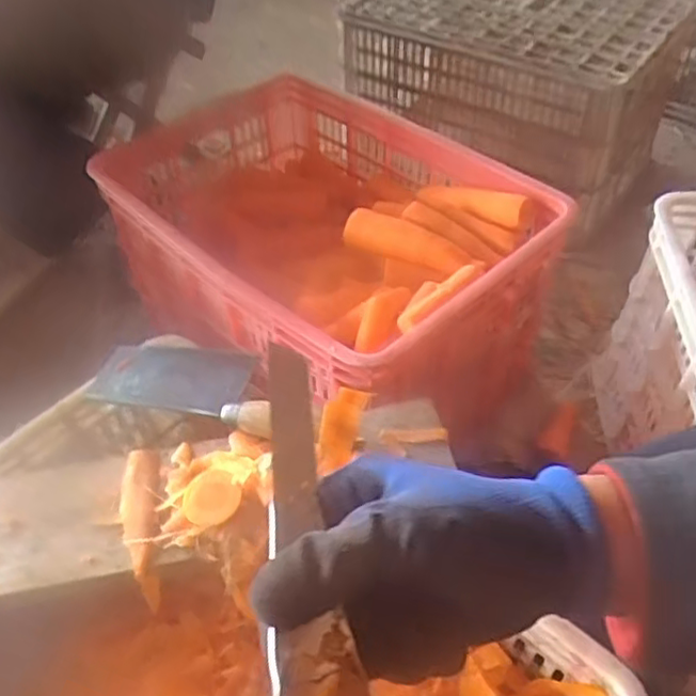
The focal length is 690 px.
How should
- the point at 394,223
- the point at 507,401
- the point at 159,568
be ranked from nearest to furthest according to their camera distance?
1. the point at 159,568
2. the point at 394,223
3. the point at 507,401

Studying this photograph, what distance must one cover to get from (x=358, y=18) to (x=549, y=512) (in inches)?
39.26

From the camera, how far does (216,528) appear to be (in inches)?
19.52

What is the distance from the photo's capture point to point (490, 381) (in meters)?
0.843

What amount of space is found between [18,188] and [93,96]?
272mm

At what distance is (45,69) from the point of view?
110.7 cm

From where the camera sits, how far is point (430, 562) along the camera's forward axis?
26.2 cm

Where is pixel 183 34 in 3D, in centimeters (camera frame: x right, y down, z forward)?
(-26.0, -49.5, 109.0)

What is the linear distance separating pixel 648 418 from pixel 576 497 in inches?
21.69

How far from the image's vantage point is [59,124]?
1.199 meters

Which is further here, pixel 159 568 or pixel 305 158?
pixel 305 158

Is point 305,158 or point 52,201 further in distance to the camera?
point 52,201

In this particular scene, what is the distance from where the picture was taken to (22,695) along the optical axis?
0.640 m

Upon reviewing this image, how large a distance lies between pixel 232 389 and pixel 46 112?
0.850 meters

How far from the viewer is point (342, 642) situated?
262mm

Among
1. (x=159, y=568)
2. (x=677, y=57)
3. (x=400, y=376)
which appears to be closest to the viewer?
(x=159, y=568)

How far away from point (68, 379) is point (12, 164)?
524 mm

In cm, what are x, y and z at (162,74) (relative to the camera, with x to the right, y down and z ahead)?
(-30.9, -45.7, 115.3)

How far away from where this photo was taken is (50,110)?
118.1 centimetres

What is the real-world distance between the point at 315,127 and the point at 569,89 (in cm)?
36.5

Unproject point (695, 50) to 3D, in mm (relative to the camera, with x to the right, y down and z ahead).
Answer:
(616, -527, 1223)

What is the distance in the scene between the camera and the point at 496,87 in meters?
1.050

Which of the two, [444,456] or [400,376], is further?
[400,376]
